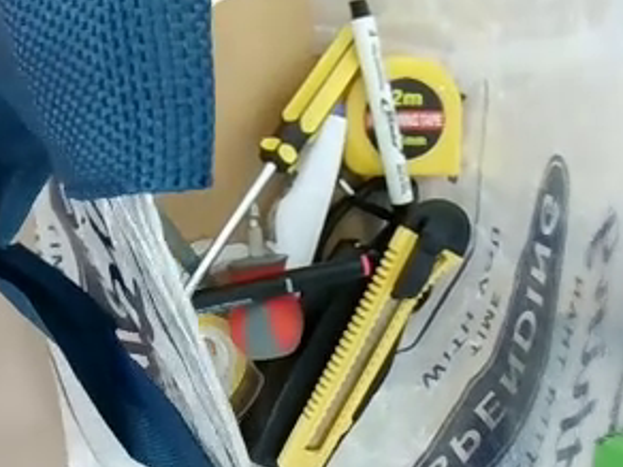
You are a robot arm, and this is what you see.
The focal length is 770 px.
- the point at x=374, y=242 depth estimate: 13.5 in
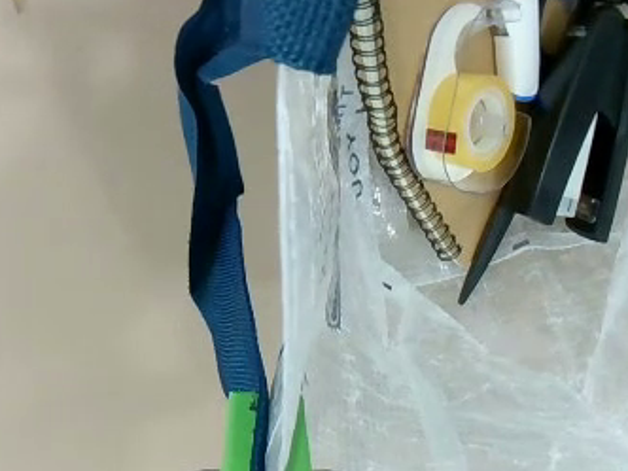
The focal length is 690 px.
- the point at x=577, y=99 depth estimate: 11.9 in
